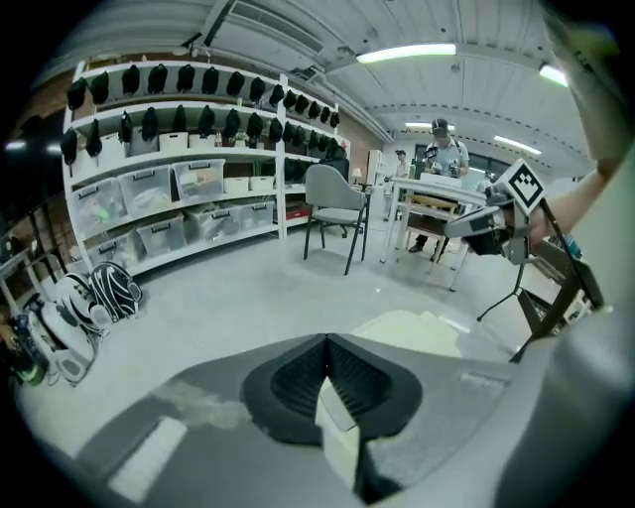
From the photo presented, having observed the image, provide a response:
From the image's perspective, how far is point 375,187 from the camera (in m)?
3.335

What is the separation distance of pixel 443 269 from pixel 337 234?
52.78 inches

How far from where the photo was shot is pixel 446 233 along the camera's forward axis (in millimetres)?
232

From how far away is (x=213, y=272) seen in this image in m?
1.086

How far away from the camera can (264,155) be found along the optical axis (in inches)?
50.37

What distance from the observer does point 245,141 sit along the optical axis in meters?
1.157

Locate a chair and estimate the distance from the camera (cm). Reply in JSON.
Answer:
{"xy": [331, 198], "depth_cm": 93.2}

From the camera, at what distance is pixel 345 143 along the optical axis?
2.067 meters

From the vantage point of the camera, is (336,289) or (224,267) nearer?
(336,289)

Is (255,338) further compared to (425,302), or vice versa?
(425,302)

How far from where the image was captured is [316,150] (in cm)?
184.8

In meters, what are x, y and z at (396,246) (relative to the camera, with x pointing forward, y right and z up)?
(1.705, 0.902, 0.153)

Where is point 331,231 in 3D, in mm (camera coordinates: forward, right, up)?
(2135, 145, 396)

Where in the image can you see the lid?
(418,332)

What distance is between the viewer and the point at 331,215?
3.733 ft

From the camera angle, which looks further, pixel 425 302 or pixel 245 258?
pixel 245 258

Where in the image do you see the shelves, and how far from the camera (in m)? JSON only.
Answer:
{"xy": [230, 155], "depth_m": 1.102}

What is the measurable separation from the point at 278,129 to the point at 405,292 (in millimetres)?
1868

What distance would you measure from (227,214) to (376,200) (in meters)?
3.576

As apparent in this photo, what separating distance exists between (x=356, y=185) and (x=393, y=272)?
236.9 centimetres
